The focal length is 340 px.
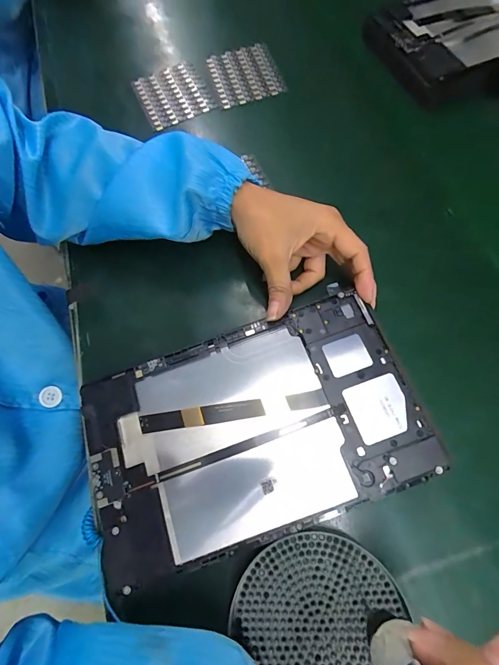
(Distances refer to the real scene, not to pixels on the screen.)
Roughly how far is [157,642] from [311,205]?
0.301 m

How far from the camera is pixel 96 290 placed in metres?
0.340

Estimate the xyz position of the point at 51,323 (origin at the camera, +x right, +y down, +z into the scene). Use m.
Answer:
(-0.180, -0.008, 0.310)

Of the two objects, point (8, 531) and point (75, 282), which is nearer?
point (8, 531)

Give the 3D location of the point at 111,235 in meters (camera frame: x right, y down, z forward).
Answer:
(-0.129, -0.091, 0.319)

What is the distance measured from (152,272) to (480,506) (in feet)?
1.108

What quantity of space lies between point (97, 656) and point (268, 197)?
0.318 meters

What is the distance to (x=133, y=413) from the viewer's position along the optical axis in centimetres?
26.6

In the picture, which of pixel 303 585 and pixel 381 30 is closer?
pixel 303 585

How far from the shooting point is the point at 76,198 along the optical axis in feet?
1.014

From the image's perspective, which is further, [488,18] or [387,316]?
[488,18]

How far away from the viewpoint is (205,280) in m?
0.336

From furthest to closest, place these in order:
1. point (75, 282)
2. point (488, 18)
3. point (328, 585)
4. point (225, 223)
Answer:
point (488, 18) → point (75, 282) → point (225, 223) → point (328, 585)

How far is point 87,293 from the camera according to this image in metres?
0.338

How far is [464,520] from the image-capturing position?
242mm

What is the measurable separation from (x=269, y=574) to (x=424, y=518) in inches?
4.62

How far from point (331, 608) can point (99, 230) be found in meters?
0.352

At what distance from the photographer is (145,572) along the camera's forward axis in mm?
226

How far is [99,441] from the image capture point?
0.259 m

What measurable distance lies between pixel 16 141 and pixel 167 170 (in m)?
0.127

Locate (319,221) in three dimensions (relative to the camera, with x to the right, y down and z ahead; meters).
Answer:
(0.054, -0.085, 0.263)

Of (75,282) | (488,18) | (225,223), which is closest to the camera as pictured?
(225,223)

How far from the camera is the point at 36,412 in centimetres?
31.4
